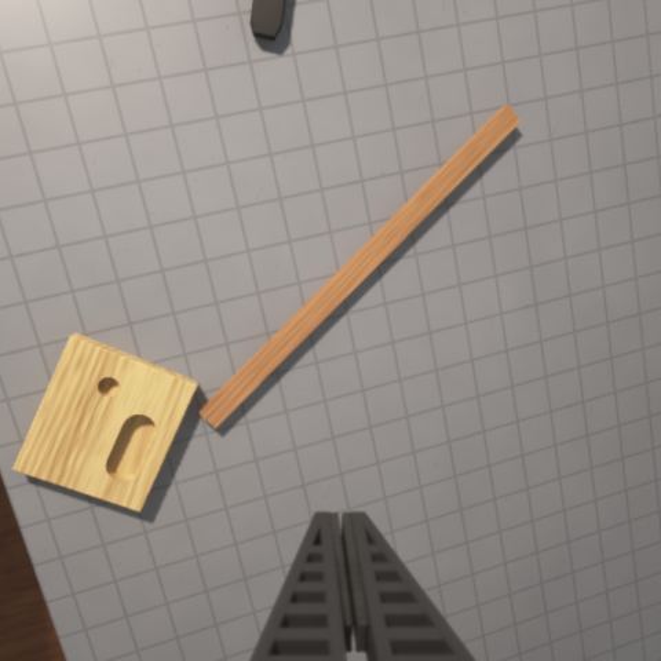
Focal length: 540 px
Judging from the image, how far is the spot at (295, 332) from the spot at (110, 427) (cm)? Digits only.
11.1
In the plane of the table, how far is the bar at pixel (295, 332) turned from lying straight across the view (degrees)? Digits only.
44
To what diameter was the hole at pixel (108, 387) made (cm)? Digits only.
1.1
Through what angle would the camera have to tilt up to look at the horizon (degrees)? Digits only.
73
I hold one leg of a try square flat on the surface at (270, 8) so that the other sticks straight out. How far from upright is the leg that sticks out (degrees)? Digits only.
0
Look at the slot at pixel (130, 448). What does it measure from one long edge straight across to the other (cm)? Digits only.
1.8
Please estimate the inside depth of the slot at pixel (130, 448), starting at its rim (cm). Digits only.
0.8
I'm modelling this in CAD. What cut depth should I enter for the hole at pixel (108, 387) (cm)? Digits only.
0.7
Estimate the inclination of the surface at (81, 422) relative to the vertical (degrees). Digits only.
90
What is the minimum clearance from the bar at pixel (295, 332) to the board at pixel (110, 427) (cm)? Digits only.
0.8
